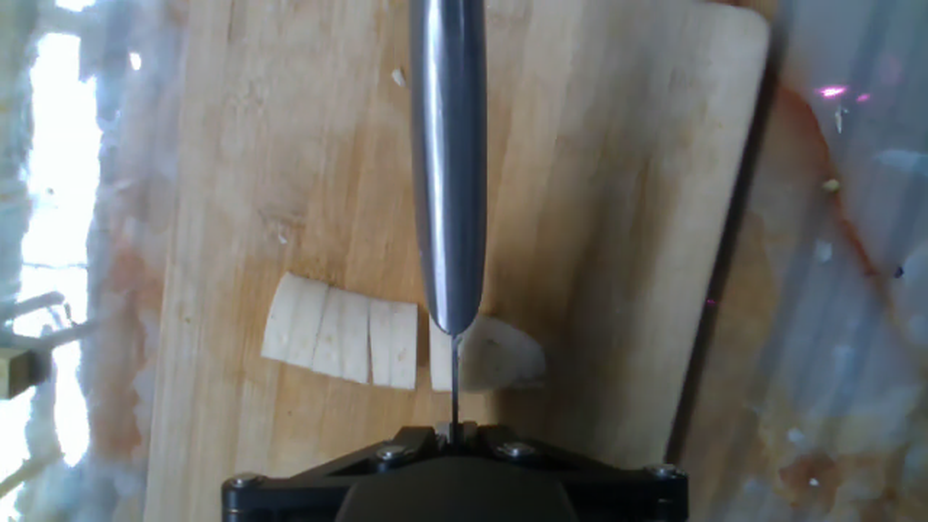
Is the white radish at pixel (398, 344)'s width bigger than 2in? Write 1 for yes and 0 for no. 0
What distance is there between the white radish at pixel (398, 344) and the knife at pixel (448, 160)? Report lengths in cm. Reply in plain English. From the white radish at pixel (398, 344) to the knife at pixel (448, 160) it is 14.8cm.
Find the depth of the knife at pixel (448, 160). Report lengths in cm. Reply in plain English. From where the picture was taken, the knife at pixel (448, 160) is about 14.3cm away.
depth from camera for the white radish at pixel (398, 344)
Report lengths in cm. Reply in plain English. Along the camera's viewing axis, the white radish at pixel (398, 344) is 27.6cm out.
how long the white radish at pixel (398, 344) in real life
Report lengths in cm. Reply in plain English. Based on the photo, the length of the white radish at pixel (398, 344) is estimated at 3.6cm.
